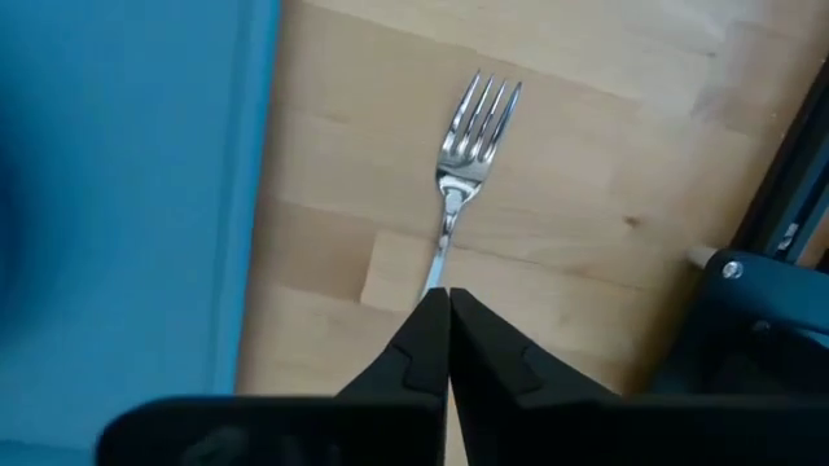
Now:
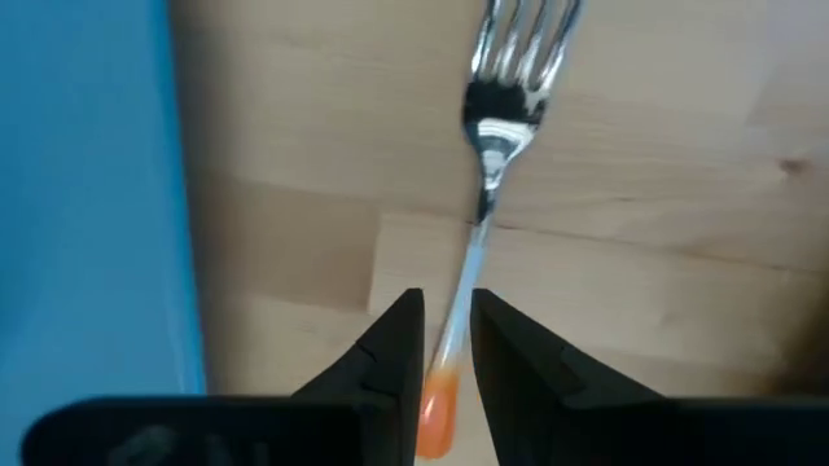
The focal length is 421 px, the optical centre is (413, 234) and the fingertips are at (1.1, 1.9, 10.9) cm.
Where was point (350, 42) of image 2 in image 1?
[366, 120]
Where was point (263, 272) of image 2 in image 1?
[287, 268]
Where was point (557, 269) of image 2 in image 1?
[492, 279]
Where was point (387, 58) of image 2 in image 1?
[389, 133]
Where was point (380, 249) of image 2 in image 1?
[373, 257]
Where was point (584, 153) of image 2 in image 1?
[511, 203]
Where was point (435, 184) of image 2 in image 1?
[414, 215]
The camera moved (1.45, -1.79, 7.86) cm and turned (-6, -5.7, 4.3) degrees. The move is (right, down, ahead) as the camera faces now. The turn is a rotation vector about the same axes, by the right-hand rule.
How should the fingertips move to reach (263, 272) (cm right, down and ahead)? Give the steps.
Same point in image 1: (287, 268)
Lens distortion: small
Without the rotation = (287, 268) rotated by (6, 5.7, -4.3) degrees = (333, 231)
Parallax in x = 333 - 263 = 70 px
Pixels from centre = 333 - 413 = -80 px
Depth = (focal length * move right - pixels from centre * move ahead) / parallax = (421 * 1.45 - (-80) * 7.86) / 70 = (610.45 - (-628.8)) / 70 = 1239.25 / 70 = 17.7 cm
Right of the camera = (x - centre x) * depth / focal length = (263 - 413) * 17.7 / 421 = -6.3 cm
Down from the camera = (y - centre y) * depth / focal length = (272 - 234) * 17.7 / 421 = 1.6 cm
From the fingertips = (right, down, depth) - fingertips = (-6.3, 1.6, 17.7) - (1.1, 1.9, 10.9) = (-7.4, -0.3, 6.8) cm
Would the fingertips close on that exact spot? no
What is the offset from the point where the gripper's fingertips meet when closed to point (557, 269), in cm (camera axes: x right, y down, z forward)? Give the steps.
Same point in image 1: (492, 279)
Lens distortion: small
Without the rotation = (492, 279) rotated by (6, 5.7, -4.3) degrees = (537, 228)
Parallax in y = 228 - 269 = -41 px
Pixels from centre = 228 - 234 = -6 px
Depth = (focal length * move down - pixels from centre * move ahead) / parallax = (421 * (-1.79) - (-6) * 7.86) / (-41) = (-753.59 - (-47.16)) / (-41) = -706.43 / (-41) = 17.2 cm
Right of the camera = (x - centre x) * depth / focal length = (557 - 413) * 17.2 / 421 = 5.9 cm
Down from the camera = (y - centre y) * depth / focal length = (269 - 234) * 17.2 / 421 = 1.4 cm
From the fingertips = (right, down, depth) - fingertips = (5.9, 1.4, 17.2) - (1.1, 1.9, 10.9) = (4.8, -0.5, 6.3) cm
Would the fingertips close on that exact spot? no
